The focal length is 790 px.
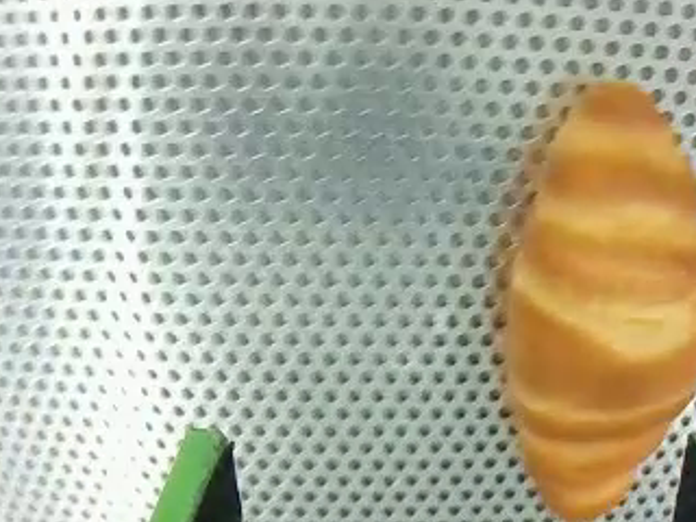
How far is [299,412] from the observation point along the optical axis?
10.77 inches

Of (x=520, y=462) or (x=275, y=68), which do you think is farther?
(x=520, y=462)

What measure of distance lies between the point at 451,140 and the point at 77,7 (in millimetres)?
125

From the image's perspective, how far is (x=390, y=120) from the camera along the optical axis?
0.238m

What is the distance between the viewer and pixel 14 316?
26.3cm

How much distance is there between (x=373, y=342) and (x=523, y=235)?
0.065 metres

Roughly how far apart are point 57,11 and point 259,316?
0.119 metres

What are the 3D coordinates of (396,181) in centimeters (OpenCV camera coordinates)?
(1.5, -2.5, 24.4)

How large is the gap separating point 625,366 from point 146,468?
6.84 inches

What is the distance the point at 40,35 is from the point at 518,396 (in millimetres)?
189

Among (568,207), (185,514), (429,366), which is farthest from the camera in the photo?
(429,366)

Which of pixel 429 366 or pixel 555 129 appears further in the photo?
pixel 429 366

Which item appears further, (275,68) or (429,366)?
(429,366)

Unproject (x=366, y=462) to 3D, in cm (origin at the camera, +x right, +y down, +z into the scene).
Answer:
(0.6, 7.2, 27.7)

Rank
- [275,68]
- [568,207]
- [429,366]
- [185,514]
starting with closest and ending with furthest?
[185,514] < [568,207] < [275,68] < [429,366]

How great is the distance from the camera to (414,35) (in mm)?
229

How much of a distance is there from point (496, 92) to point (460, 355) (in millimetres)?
89

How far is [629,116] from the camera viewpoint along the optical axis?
20.9 cm

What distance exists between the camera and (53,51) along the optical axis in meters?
0.234

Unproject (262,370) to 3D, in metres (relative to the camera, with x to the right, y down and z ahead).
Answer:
(-0.029, 0.037, 0.266)

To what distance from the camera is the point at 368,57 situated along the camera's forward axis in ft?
0.762

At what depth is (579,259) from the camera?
0.691 feet

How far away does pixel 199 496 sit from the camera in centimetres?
12.0
